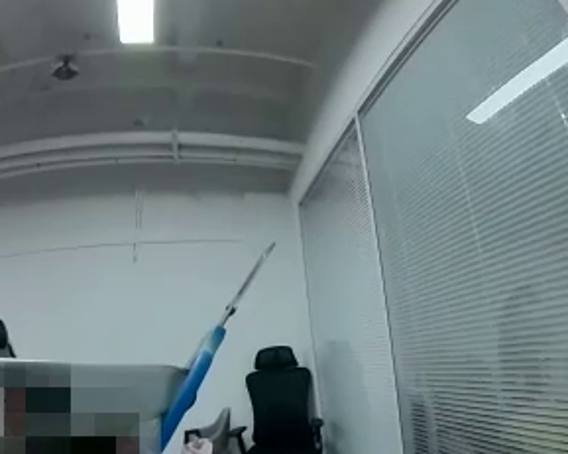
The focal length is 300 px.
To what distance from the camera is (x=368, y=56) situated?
5.338ft

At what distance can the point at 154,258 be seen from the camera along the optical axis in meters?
2.489

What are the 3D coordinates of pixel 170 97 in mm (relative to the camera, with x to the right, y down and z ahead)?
(-1051, -1214, 2851)

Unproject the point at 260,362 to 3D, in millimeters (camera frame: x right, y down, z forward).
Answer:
(-217, 1023, 2162)

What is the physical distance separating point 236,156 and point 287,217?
672mm

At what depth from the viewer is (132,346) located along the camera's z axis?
7.137ft

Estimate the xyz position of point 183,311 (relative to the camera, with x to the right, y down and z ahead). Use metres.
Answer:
(-0.817, 0.630, 2.333)

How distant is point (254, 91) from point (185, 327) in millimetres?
2031

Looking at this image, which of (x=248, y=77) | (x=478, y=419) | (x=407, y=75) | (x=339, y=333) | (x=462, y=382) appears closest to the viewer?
(x=478, y=419)

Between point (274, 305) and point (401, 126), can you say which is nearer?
point (401, 126)

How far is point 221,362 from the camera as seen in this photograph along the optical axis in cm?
220.0

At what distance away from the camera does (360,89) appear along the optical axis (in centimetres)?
168.3

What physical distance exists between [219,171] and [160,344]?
159.7 cm

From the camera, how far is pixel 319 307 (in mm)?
2083

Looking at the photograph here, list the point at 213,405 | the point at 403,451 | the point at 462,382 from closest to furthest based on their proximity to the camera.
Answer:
the point at 462,382 < the point at 403,451 < the point at 213,405

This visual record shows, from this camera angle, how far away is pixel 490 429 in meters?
0.613

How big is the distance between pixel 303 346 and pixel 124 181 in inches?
85.16

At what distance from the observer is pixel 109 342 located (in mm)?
2164

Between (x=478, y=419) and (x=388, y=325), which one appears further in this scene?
(x=388, y=325)

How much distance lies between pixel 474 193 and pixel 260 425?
210.5cm

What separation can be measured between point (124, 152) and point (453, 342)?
257.3 cm

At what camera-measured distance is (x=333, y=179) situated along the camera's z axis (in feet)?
6.509

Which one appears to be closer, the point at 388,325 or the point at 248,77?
the point at 388,325
